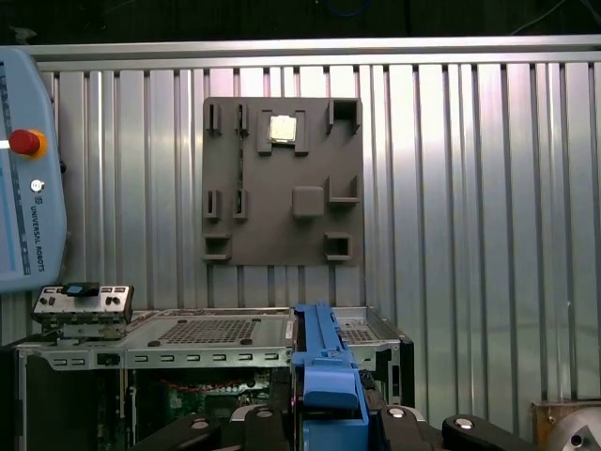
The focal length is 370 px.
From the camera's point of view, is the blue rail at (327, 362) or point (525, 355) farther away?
point (525, 355)

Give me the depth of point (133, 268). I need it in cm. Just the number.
48

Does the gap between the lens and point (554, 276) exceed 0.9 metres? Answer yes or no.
no

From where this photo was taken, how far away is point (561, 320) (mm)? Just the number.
487

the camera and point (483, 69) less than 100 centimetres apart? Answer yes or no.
yes

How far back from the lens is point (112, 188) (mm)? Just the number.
483

